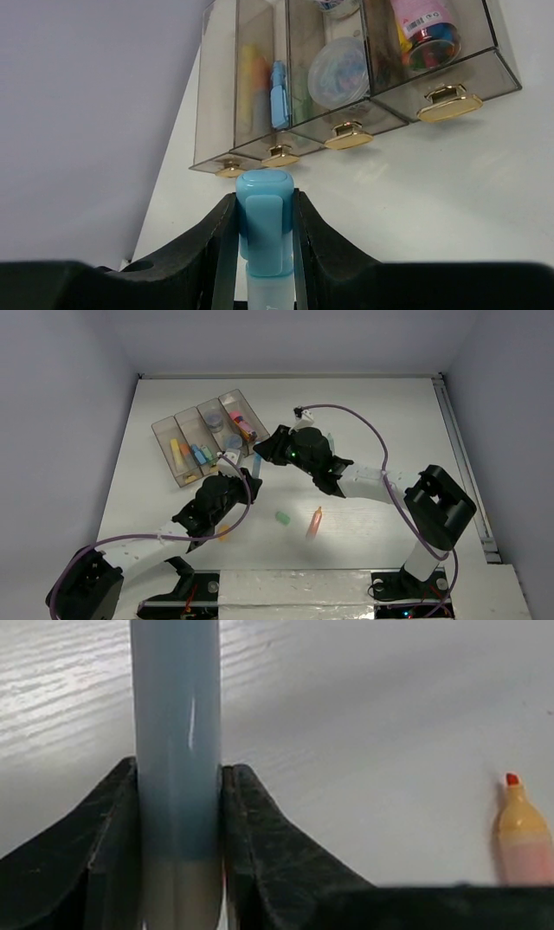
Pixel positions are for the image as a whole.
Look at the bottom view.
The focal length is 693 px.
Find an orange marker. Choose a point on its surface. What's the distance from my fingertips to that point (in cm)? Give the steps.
Where the fingertips would meet: pixel (186, 776), depth ≈ 14.9 cm
Orange marker: pixel (527, 841), depth ≈ 28.6 cm
Forward = object depth - fingertip depth = 28.6 - 14.9 = 13.7 cm
Right of the fingertips ≈ 13.7 cm
Down from the fingertips ≈ 4.2 cm
Straight-line distance = √(forward² + right² + down²) = √(13.7² + 13.7² + 4.2²) = 19.8 cm
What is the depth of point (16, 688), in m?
0.245
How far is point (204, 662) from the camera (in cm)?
11.3
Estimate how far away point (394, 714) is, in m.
0.298
